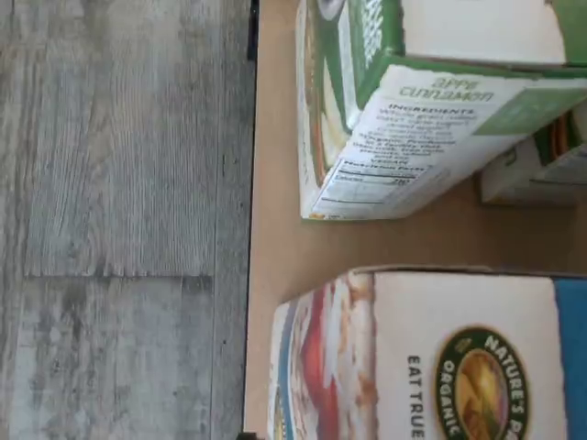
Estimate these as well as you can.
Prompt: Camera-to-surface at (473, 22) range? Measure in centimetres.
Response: About 13.7 cm from the camera.

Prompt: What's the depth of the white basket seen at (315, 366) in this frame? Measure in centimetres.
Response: I don't see a white basket.

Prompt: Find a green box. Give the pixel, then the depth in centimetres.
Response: (404, 118), 16.6 cm

